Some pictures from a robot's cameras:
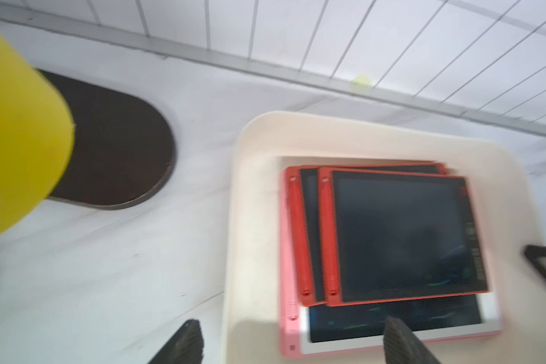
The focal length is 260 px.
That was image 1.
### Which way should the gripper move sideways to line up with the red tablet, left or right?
Right

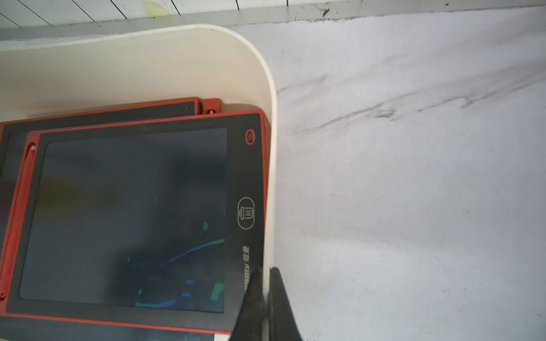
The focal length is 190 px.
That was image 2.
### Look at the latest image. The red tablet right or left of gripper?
Left

